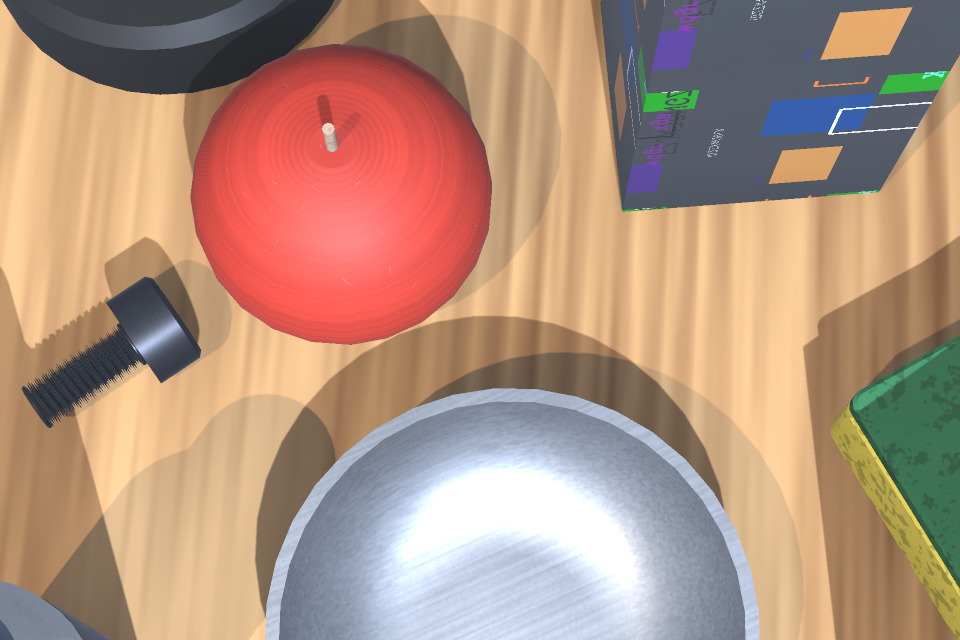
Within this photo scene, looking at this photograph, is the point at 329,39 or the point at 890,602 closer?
the point at 890,602

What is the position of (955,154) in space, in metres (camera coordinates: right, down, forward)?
(0.116, -0.041, 0.473)

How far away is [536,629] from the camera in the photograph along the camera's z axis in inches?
17.26

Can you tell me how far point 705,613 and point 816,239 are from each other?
0.322 feet

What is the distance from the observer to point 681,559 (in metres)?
0.433

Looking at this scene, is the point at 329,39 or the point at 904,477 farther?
the point at 329,39

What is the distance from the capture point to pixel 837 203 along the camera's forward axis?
0.470 meters

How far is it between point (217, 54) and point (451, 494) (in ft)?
0.385

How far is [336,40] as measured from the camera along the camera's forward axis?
1.581 ft

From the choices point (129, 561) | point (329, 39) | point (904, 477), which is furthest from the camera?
point (329, 39)

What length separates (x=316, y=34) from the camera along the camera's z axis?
18.99 inches

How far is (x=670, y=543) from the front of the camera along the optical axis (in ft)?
1.426

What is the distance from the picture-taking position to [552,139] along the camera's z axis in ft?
1.557

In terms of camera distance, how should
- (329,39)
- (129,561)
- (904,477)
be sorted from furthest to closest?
(329,39)
(129,561)
(904,477)

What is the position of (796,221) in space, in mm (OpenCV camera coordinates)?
(77, -24, 469)

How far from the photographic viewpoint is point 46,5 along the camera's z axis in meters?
0.447

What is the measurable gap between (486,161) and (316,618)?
0.109 meters

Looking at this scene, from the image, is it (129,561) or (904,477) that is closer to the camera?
(904,477)

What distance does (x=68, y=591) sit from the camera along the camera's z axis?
44.5cm

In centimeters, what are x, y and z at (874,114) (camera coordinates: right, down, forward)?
(8.5, -4.4, 41.8)

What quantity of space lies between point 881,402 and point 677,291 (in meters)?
0.062

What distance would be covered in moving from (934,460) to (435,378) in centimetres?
11.7

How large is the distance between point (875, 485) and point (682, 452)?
45 mm
